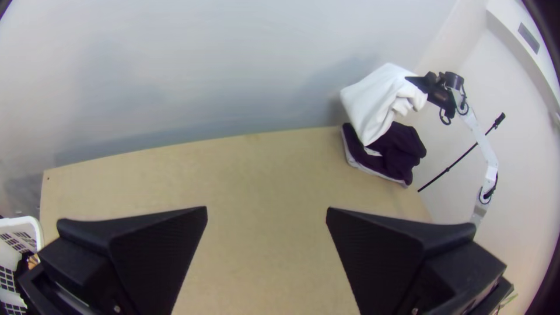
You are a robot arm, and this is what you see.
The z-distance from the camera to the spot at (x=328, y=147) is 24.5 inches.
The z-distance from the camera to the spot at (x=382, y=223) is 2.5 inches.
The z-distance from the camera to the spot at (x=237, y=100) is 23.0 inches.
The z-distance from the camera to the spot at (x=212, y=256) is 13.2 inches.
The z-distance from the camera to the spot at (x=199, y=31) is 14.1 inches.
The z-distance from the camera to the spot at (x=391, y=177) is 24.0 inches.
